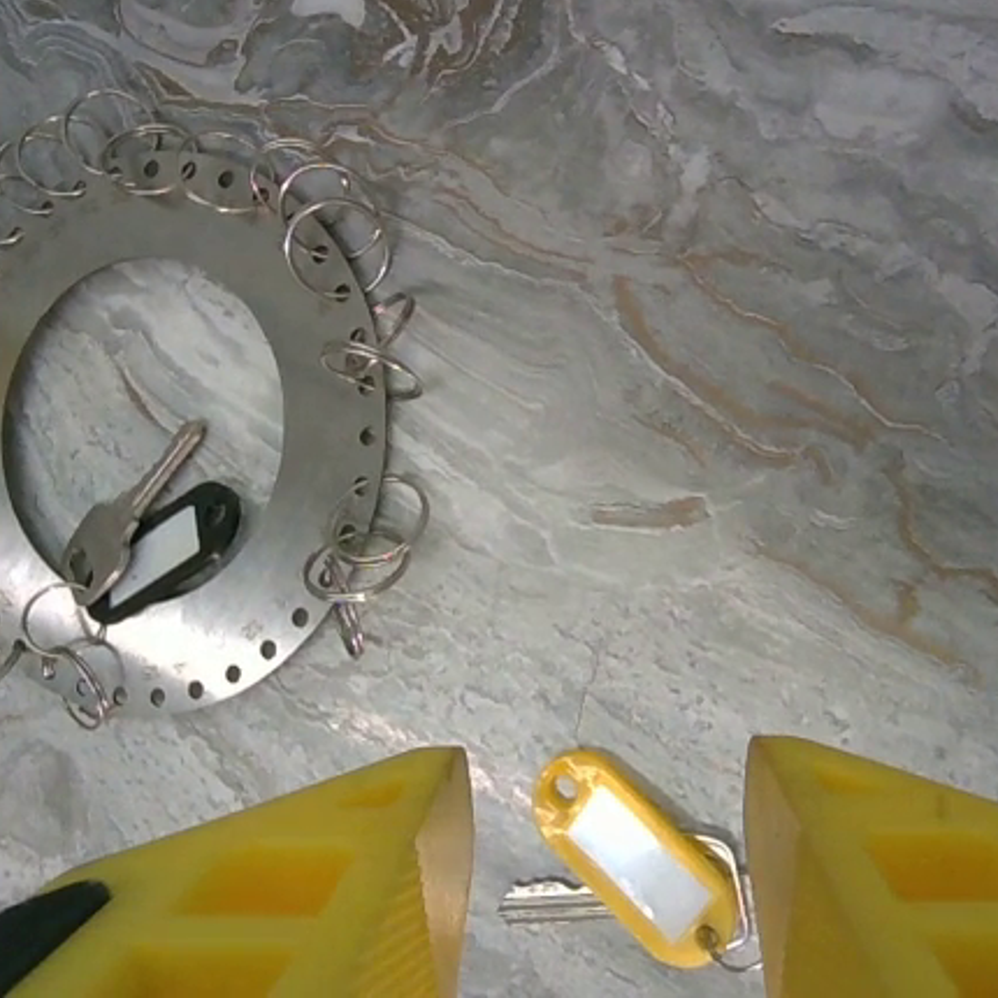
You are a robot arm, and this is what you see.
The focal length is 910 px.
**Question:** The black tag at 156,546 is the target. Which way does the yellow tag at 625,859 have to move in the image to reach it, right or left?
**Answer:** left

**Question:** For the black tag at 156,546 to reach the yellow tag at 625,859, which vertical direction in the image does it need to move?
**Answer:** down

